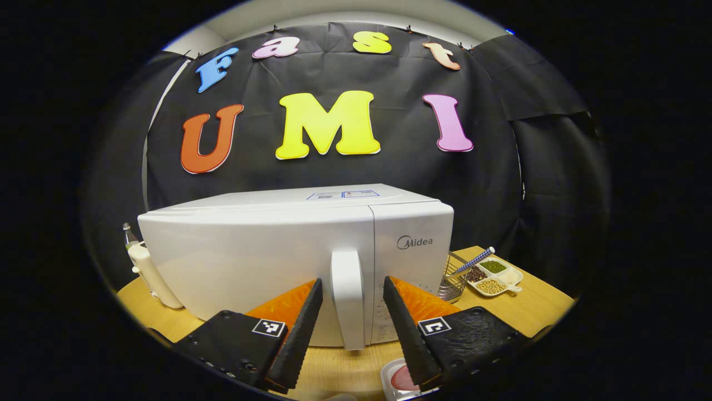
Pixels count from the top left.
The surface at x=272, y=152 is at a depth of 52.2 cm.
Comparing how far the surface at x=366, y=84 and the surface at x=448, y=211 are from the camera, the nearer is the surface at x=448, y=211.
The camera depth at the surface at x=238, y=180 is 50.3 cm.
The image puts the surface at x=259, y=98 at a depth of 47.7 cm.
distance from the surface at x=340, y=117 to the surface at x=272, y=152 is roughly 26.6 cm
